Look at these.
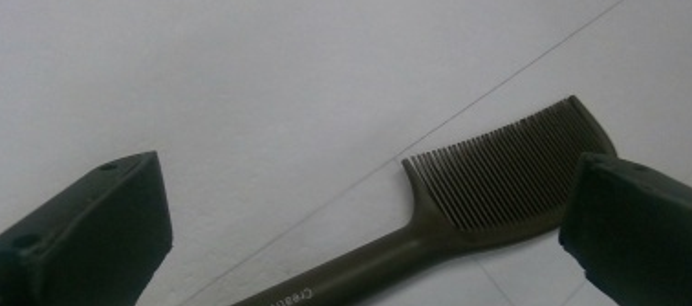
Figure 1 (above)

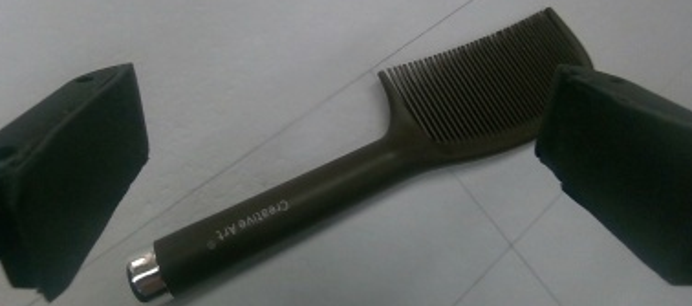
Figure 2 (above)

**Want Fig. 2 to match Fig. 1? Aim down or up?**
Up.

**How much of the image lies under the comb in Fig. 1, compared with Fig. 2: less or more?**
Less.

